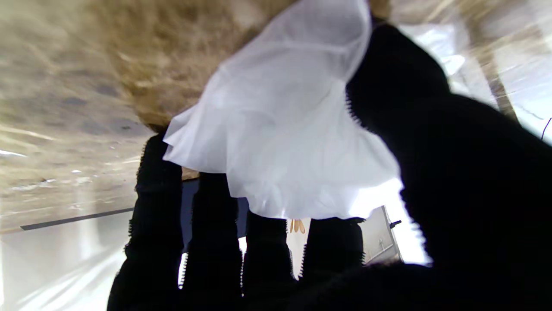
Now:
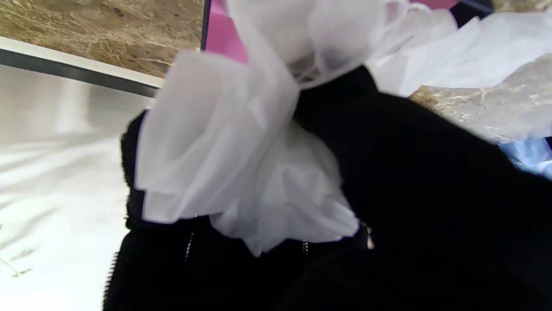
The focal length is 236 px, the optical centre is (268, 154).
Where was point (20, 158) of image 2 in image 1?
[63, 286]
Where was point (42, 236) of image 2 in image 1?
out of view
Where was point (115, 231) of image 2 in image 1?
out of view
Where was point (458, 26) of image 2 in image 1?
hidden
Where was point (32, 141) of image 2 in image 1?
[68, 272]
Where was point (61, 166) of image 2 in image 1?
[91, 281]
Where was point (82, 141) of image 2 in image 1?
[100, 259]
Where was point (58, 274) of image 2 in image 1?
out of view
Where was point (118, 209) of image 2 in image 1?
hidden
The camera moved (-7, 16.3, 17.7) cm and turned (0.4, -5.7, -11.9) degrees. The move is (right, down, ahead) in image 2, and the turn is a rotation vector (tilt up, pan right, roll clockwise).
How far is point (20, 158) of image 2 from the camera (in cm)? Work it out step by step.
Same point in image 1: (63, 286)
Lens distortion: too large to triangulate
Depth ~ 28.3 cm
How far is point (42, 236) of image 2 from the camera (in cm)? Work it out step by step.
Same point in image 1: out of view, so can't triangulate
Depth ~ 28.9 cm
